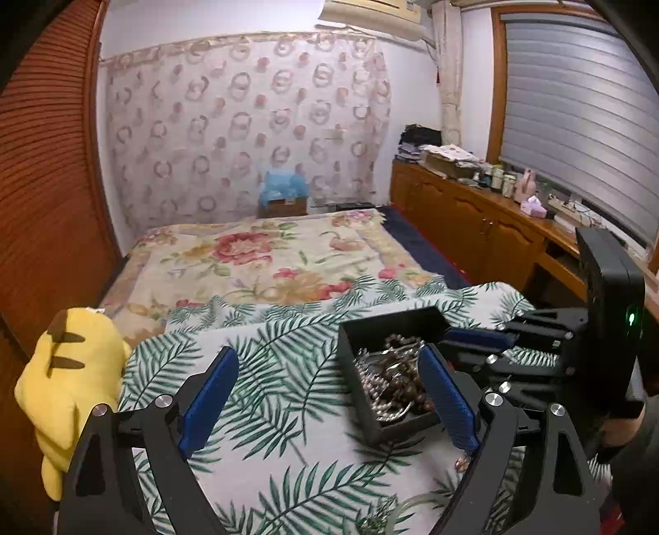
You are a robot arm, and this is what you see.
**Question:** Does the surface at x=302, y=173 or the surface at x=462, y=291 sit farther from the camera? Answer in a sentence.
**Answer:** Seen from the camera, of the surface at x=302, y=173 and the surface at x=462, y=291 the further one is the surface at x=302, y=173.

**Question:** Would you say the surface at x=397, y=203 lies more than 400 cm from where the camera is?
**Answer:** no

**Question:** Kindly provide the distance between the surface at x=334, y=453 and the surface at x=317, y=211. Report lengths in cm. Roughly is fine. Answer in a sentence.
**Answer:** The Euclidean distance from the surface at x=334, y=453 to the surface at x=317, y=211 measures 208 cm.

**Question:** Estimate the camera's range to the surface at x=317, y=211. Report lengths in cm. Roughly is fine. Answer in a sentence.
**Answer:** The range from the camera to the surface at x=317, y=211 is 213 cm.

